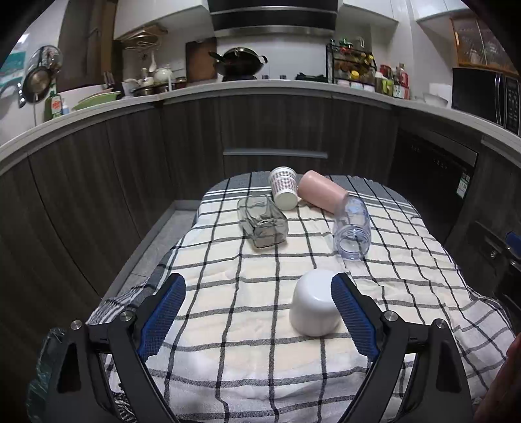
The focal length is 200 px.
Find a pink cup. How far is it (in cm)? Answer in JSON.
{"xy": [317, 190], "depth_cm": 42.6}
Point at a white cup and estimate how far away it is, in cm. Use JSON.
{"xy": [313, 312], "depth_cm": 18.5}
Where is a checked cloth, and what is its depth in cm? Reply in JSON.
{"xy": [232, 360], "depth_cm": 18.6}
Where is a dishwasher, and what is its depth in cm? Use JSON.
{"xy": [427, 172], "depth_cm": 62.8}
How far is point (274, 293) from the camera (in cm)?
26.8
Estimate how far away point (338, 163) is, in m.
1.05
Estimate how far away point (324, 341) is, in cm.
20.1
